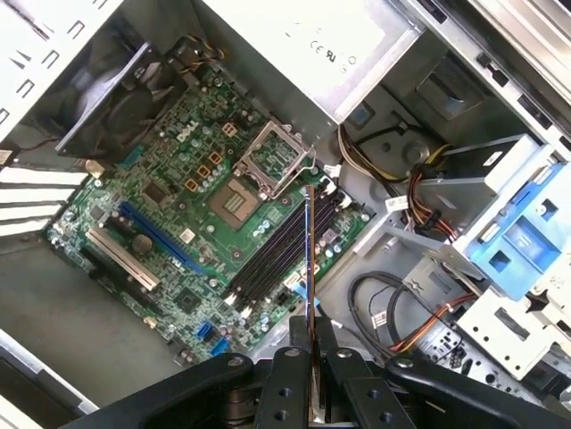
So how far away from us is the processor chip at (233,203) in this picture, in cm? About 36.2 cm from the camera.
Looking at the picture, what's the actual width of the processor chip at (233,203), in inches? It measures about 1.6 in.
